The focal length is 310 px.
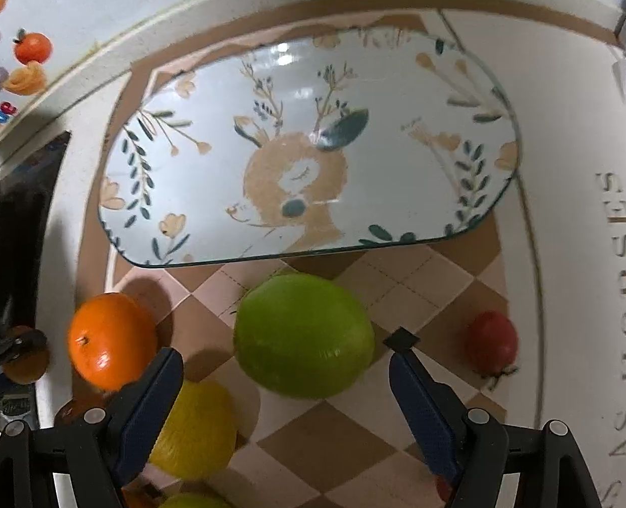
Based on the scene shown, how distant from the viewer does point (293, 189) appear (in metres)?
0.171

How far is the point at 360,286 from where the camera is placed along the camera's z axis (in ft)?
0.522

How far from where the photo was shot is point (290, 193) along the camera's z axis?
171 mm

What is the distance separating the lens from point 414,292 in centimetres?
15.2

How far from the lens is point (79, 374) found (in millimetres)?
191

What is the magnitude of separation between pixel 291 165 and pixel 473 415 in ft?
0.504

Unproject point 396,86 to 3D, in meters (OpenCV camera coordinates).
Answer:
(0.054, -0.104, 0.170)

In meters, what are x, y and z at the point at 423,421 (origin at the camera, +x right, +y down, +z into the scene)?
(0.034, 0.049, 0.078)

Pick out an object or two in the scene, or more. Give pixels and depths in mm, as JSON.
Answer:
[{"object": "red fruit", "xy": [491, 342], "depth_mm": 123}, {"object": "yellow fruit", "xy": [197, 429], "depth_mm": 125}, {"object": "checkered mat", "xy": [327, 435], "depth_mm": 144}, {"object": "oval deer-patterned plate", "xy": [307, 149], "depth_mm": 176}, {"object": "large green fruit", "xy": [304, 336], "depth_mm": 118}]

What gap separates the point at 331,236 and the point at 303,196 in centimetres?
2.9

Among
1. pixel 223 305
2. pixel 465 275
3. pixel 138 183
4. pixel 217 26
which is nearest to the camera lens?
pixel 465 275

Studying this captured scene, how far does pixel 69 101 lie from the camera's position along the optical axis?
11.39 inches

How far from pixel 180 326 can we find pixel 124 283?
0.206 feet

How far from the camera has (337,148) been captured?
0.171m

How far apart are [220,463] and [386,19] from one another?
0.328m

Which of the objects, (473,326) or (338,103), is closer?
(473,326)

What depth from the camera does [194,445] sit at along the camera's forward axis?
121mm
